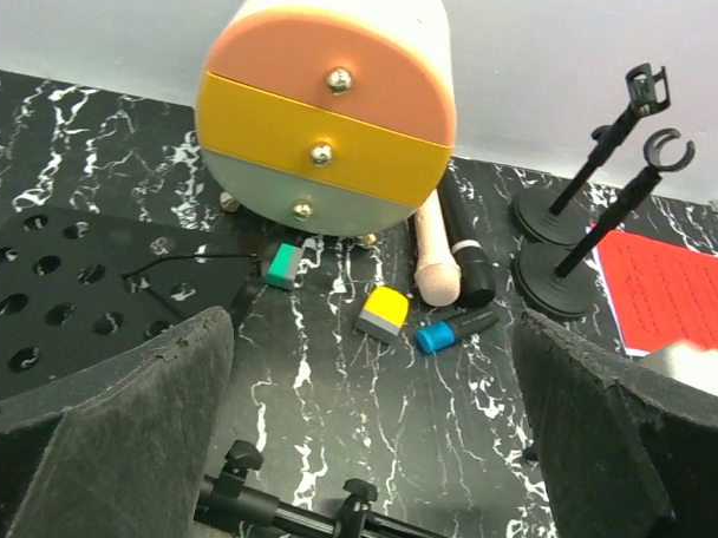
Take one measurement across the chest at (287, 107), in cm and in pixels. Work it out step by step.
Physical size ≈ 21.6 cm
Edges: (195, 107), (455, 107)
Size in pixels = 455 - 195 = 260 px
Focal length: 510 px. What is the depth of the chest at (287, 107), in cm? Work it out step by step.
Distance = focal length * physical size / size in pixels = 510 * 21.6 / 260 = 42.4 cm
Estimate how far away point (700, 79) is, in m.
0.713
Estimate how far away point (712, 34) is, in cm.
66.3
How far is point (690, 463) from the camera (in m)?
0.067
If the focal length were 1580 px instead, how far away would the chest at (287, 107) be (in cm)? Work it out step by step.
Distance = focal length * physical size / size in pixels = 1580 * 21.6 / 260 = 131.3 cm
